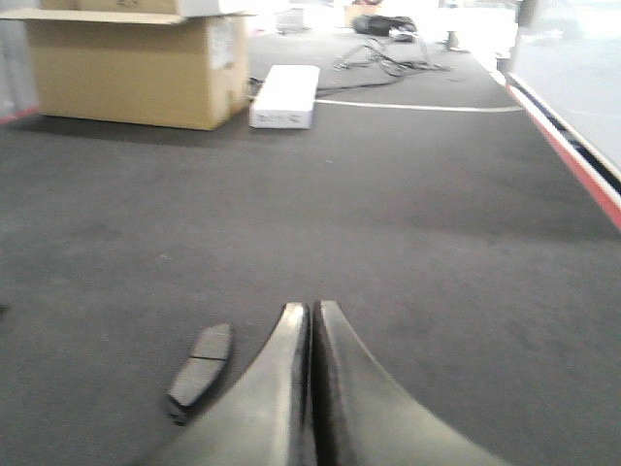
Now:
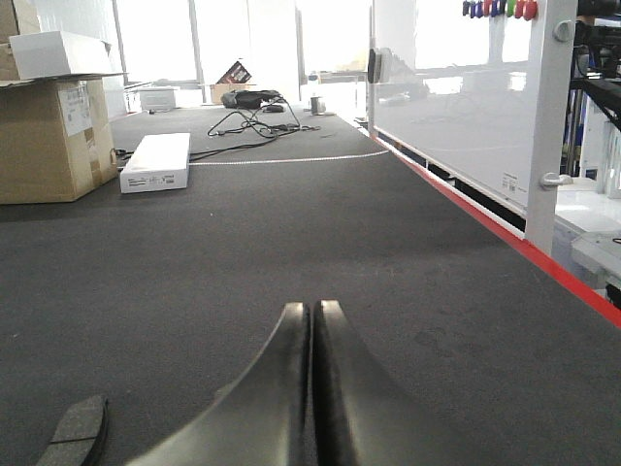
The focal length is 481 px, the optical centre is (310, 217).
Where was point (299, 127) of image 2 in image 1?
[428, 66]
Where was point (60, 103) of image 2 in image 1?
[209, 38]
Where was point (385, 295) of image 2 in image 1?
[485, 276]
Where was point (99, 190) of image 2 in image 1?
[232, 122]
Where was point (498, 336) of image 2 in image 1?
[591, 341]
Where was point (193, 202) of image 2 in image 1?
[314, 145]
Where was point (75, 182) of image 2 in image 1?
[213, 112]
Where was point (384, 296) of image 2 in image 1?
[483, 277]
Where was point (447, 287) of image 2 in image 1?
[551, 279]
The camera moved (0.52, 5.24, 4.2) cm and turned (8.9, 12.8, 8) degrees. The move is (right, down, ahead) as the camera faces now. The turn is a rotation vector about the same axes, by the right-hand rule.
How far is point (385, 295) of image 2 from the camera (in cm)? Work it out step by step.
Match in image 1: (485, 276)
Lens distortion: small
Without the rotation = (485, 276) rotated by (-8.9, -12.8, -8) degrees = (385, 331)
Shift in y = 331 - 295 = 36 px
Pixels from centre = 331 - 217 = 114 px
Depth = (focal length · move down - pixels from centre · move ahead) / shift = (481 · 5.24 - 114 · 4.2) / 36 = (2520.44 - 478.8) / 36 = 2041.64 / 36 = 56.7 cm
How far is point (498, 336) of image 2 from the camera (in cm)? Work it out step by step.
Match in image 1: (591, 341)
Lens distortion: small
Without the rotation = (591, 341) rotated by (-8.9, -12.8, -8) degrees = (489, 376)
Shift in y = 376 - 336 = 40 px
Pixels from centre = 376 - 217 = 159 px
Depth = (focal length · move down - pixels from centre · move ahead) / shift = (481 · 5.24 - 159 · 4.2) / 40 = (2520.44 - 667.8) / 40 = 1852.64 / 40 = 46.3 cm
